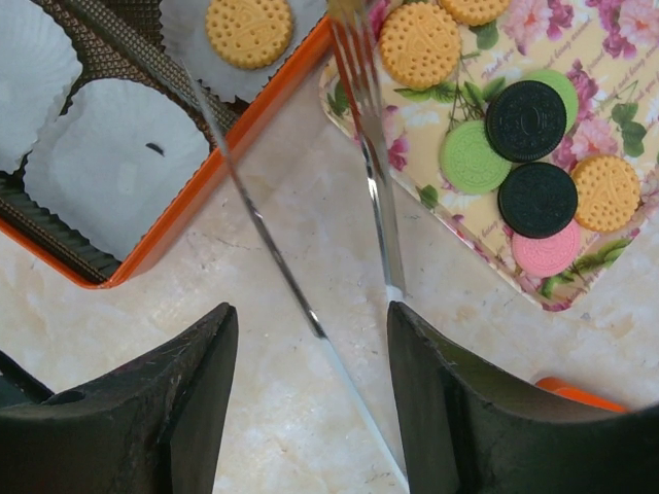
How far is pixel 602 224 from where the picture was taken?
0.913 feet

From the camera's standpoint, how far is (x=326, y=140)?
0.271 m

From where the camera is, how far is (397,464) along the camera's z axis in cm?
29.5

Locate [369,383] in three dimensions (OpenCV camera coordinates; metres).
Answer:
(0.025, 0.088, 0.288)

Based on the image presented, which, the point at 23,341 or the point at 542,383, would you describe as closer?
the point at 23,341

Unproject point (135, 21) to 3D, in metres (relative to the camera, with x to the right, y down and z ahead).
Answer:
(-0.098, -0.114, 0.222)

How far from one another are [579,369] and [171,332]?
271mm

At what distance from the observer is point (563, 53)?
276 millimetres

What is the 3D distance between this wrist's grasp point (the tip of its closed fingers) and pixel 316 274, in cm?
12.9

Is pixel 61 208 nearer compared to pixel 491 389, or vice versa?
pixel 491 389

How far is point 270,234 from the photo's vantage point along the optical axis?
272mm

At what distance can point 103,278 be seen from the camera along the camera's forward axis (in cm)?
22.3

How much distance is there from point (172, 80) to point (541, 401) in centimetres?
21.2

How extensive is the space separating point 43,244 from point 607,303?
341 mm

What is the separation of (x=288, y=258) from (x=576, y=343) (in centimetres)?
20.2

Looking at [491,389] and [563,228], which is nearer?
[491,389]

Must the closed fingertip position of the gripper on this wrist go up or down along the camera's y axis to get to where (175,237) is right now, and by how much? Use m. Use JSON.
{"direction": "up", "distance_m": 0.027}

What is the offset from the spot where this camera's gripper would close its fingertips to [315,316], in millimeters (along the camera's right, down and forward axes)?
(-3, 22, 131)

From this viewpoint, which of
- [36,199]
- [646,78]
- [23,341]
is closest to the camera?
[36,199]

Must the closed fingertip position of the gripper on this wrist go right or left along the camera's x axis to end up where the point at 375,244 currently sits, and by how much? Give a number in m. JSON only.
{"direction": "right", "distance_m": 0.034}

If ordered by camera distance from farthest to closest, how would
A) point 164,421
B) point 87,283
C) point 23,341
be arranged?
point 23,341 → point 87,283 → point 164,421

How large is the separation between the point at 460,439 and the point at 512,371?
0.249 m

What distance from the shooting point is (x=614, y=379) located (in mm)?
306

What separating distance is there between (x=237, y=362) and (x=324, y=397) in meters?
0.060

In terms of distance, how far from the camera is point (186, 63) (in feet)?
0.797

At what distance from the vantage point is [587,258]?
0.288m

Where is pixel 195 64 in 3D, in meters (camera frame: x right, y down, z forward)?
(-0.075, -0.101, 0.245)
